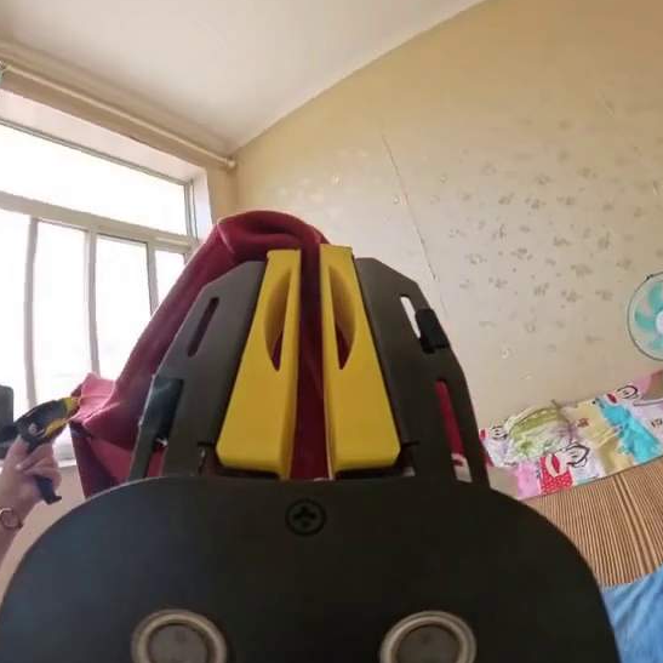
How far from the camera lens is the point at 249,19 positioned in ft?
5.72

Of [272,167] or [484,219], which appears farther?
[272,167]

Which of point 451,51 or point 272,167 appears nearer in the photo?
point 451,51

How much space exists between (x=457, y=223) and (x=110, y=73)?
298.7 cm

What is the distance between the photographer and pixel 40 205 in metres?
1.78

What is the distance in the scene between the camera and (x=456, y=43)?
1.88 meters

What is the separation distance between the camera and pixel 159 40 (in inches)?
67.08

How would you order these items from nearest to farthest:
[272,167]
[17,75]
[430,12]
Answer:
[17,75], [430,12], [272,167]

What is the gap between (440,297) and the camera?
212.7 centimetres

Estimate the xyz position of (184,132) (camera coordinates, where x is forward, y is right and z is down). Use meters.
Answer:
(2.714, -1.441, -1.897)

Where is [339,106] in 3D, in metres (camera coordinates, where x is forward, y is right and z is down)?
(2.501, 0.107, -1.929)

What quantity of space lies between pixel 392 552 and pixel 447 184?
7.779 ft

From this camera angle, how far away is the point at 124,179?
252.3 cm

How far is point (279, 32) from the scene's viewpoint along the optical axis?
1912 mm

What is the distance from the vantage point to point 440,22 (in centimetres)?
192.3

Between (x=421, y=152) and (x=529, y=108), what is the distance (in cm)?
82.8

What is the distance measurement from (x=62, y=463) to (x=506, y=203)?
2.99 metres

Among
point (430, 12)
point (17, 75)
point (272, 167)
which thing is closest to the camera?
point (17, 75)

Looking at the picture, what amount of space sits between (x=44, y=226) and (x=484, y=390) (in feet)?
10.48

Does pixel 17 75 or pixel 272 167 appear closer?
pixel 17 75

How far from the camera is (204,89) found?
2.31 meters

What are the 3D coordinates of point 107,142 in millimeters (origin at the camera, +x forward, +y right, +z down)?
(2239, -1991, -1578)

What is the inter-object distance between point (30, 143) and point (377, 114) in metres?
2.92
